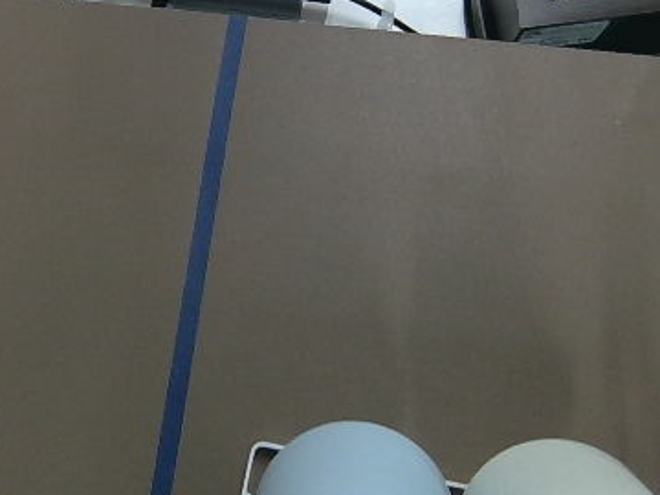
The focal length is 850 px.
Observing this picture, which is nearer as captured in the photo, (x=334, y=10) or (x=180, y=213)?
(x=180, y=213)

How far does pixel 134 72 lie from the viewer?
0.440 metres

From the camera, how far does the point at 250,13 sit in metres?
0.538

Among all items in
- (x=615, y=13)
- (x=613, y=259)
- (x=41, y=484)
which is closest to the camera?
(x=41, y=484)

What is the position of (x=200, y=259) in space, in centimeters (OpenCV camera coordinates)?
(-6.5, 0.6, 42.4)

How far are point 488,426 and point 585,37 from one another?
243mm

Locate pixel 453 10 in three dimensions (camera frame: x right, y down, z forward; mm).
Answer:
(81, -157, 562)

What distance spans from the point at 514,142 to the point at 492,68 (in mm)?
41

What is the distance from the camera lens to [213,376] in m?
0.414

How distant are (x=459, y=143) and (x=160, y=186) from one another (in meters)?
0.155

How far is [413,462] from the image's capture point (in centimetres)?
29.8

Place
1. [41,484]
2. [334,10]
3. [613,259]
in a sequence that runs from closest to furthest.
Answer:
[41,484], [613,259], [334,10]

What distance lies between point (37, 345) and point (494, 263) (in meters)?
0.230

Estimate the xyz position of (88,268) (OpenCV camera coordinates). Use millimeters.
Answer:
(-122, 11, 421)

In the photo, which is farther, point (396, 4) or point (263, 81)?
point (396, 4)

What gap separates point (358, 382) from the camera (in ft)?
1.367

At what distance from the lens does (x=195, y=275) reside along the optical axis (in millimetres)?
422

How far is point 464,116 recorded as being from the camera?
44.2 centimetres

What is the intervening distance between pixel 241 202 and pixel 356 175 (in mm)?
61

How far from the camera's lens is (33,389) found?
1.342ft

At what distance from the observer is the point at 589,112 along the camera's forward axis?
1.461 ft

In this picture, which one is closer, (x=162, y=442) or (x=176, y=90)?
(x=162, y=442)

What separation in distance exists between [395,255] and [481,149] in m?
0.071
